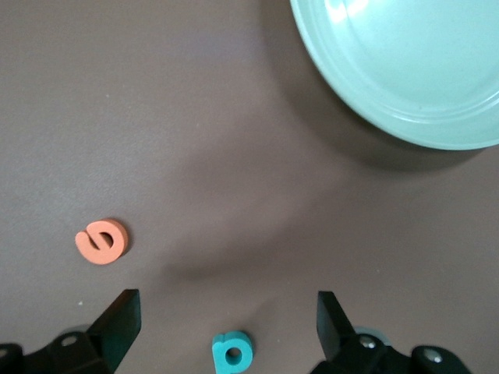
Prompt: State the lateral offset of the blue plate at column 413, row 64 with respect to the gripper tips.
a: left by 11.1 centimeters b: right by 11.1 centimeters
Response: b: right by 11.1 centimeters

Prompt: gripper cam: up or down to line up with the blue plate?
a: up b: down
Response: a: up

Prompt: how far forward must the claw go to be level with the blue plate
a: 2.0 centimeters b: 0.7 centimeters c: 1.2 centimeters d: 3.5 centimeters
Response: d: 3.5 centimeters

